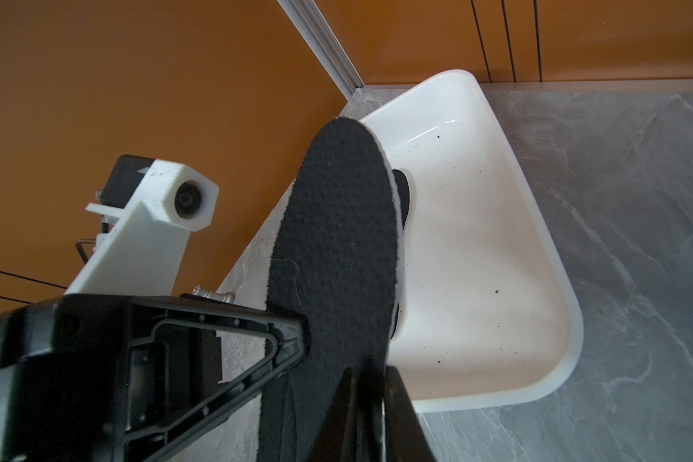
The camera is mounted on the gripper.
How far in front of the tool tip does the box at pixel x=470, y=253 sit along the gripper's pointing direction, ignoring sideways offset? Answer in inches.
8 inches
Need the left-right offset of the box at pixel x=470, y=253 wrt the fingertips. Answer in inches.
right by 4 inches
fingertips to the held insole at pixel x=335, y=245 under 3.7 inches? Write 1 for yes and 0 for no.
1
